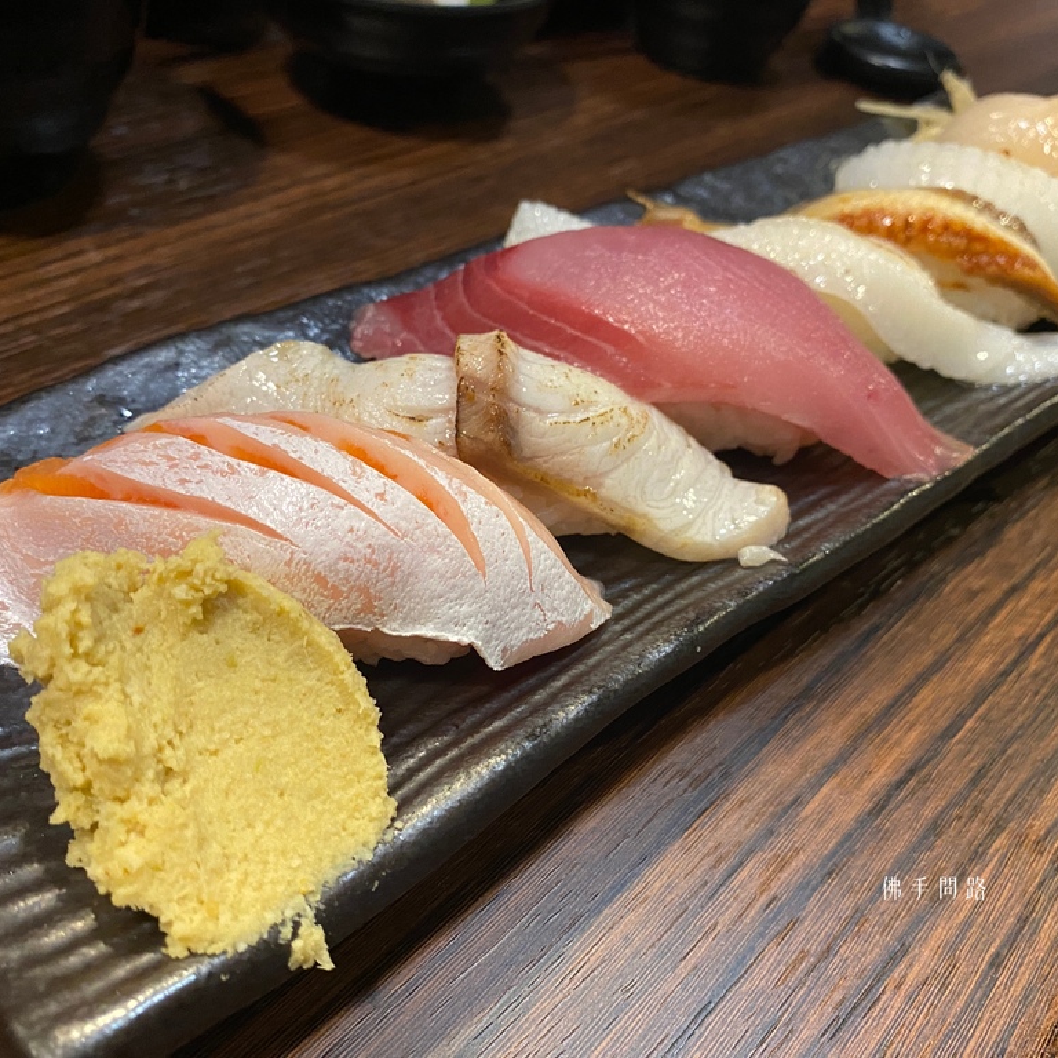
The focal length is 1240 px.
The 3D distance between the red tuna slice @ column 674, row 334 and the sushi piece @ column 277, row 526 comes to 7cm.
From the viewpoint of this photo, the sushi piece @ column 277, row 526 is 13cm away.
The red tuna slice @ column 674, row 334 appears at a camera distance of 17cm.
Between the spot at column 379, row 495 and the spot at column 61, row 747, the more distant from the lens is the spot at column 379, row 495.
